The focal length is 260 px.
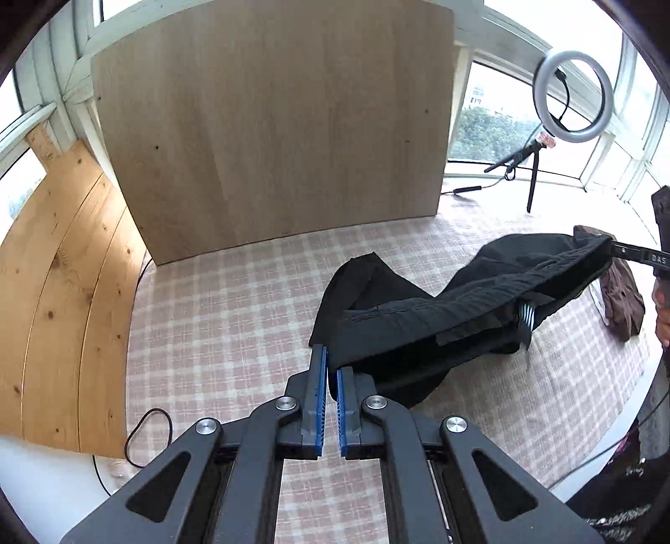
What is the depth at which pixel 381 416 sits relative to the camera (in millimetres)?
69

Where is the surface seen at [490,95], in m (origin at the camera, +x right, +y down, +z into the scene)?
(0.370, -0.438, 0.393)

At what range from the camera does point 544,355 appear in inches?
11.45

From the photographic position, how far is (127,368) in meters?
0.27

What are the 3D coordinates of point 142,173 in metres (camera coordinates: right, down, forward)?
(-0.279, -0.161, 0.275)

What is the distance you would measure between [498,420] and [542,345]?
0.506ft

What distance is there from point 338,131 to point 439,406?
15.03 inches

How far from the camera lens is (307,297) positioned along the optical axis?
339 millimetres

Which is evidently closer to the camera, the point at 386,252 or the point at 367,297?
the point at 367,297

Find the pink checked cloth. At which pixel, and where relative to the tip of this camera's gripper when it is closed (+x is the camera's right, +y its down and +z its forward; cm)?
(235, 318), offset (-12.8, 1.3, 18.9)

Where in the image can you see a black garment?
(440, 322)

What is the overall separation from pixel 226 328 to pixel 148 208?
0.23 metres

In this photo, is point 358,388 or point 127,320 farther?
point 127,320

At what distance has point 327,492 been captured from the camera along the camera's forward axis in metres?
0.21

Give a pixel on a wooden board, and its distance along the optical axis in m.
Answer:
(277, 126), 0.290 m

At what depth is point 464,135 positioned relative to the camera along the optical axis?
19.34 inches

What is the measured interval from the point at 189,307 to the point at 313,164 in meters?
0.27

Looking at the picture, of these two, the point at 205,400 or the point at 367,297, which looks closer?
the point at 205,400

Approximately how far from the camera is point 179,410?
0.25 metres

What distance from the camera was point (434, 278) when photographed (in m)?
0.36

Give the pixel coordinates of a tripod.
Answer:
(574, 96)
